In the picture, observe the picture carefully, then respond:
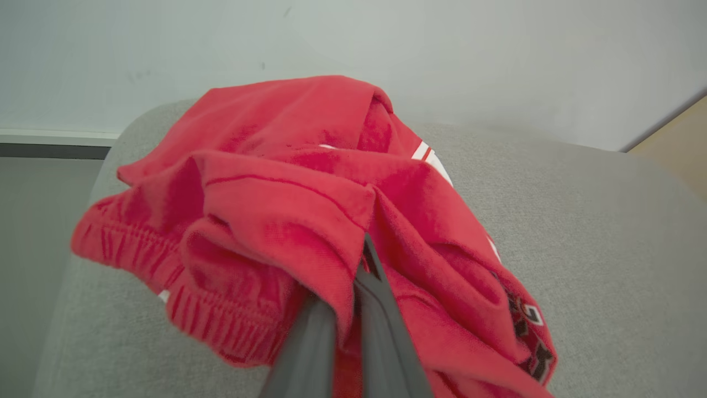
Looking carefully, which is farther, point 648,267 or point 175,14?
point 175,14

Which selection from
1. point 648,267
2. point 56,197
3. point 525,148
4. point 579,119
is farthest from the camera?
point 579,119

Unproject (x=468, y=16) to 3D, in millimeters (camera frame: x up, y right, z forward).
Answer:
(321, 184, 413)

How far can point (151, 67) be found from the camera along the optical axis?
413 mm

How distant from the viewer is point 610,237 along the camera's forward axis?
0.773 ft

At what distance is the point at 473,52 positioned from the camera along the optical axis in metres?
0.462

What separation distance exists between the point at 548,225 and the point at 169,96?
58.0 centimetres

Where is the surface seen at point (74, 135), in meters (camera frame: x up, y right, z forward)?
(0.158, -0.517, 0.480)

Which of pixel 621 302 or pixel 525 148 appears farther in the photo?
pixel 525 148

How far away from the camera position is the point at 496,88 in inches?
20.79

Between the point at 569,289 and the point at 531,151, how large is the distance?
17.7cm

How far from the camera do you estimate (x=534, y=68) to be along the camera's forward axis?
19.63 inches

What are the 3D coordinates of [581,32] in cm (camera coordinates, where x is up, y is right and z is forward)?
(33.0, 40.4, 44.6)

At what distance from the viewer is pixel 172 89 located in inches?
17.63

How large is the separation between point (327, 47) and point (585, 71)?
51.4 cm

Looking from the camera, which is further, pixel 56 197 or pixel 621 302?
pixel 56 197

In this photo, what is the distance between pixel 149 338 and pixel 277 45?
16.95 inches

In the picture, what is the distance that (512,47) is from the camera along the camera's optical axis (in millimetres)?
460

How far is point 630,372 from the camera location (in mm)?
167

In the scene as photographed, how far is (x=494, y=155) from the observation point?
0.927ft

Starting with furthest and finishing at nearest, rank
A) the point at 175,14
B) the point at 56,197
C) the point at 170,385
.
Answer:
the point at 56,197
the point at 175,14
the point at 170,385

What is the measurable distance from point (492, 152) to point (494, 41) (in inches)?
11.86

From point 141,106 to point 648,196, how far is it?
0.757 m
